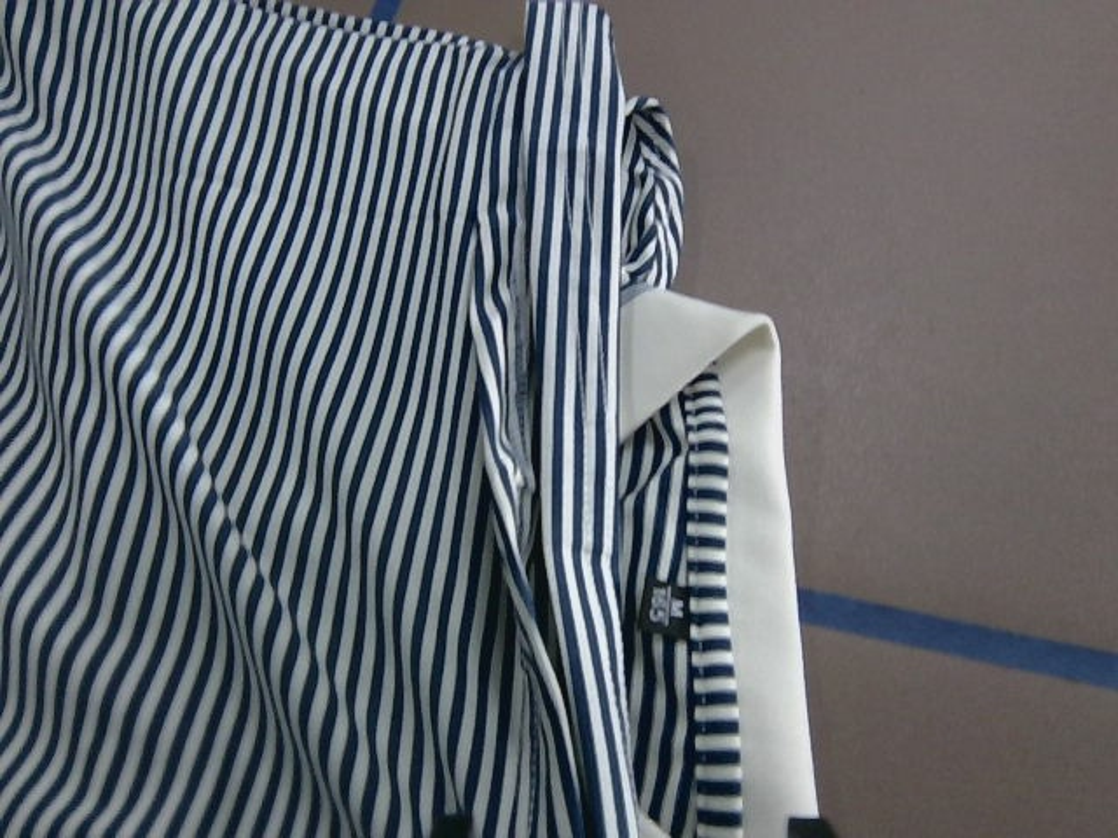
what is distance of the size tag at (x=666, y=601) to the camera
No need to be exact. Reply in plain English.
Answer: The z-distance from the camera to the size tag at (x=666, y=601) is 21 cm.
